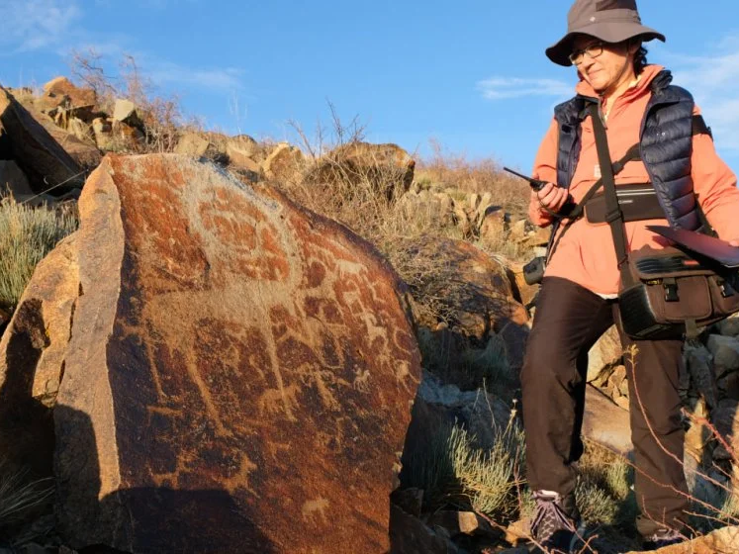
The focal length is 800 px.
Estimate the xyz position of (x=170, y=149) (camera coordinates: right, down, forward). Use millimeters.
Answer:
(-2477, -1585, 10065)

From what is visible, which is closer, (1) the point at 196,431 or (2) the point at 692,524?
(1) the point at 196,431

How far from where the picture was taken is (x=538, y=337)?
3.23m

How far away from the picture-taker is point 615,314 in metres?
3.35

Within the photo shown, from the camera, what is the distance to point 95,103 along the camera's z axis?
41.3ft

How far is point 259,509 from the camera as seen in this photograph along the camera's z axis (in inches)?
102

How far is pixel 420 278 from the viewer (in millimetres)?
7181

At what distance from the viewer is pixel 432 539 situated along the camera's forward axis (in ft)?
11.4

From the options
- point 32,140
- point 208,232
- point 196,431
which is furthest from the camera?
point 32,140

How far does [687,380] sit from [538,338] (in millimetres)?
5226

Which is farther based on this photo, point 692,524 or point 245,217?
point 692,524

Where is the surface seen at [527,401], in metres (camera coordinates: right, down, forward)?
(0.64, 0.50, 3.24)

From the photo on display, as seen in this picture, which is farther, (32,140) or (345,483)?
(32,140)

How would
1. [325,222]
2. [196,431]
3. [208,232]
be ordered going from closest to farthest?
[196,431] → [208,232] → [325,222]

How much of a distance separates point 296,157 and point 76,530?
7.79m

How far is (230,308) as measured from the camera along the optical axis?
2953 millimetres

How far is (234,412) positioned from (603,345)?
544 centimetres

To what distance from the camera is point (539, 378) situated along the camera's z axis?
3.19 meters

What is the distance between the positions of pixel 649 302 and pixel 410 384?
104 centimetres

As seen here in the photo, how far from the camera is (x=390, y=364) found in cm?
341

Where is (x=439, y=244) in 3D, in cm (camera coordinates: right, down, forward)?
(70, -32, 795)

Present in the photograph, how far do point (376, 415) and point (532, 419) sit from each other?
63cm

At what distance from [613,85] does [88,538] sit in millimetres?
2701
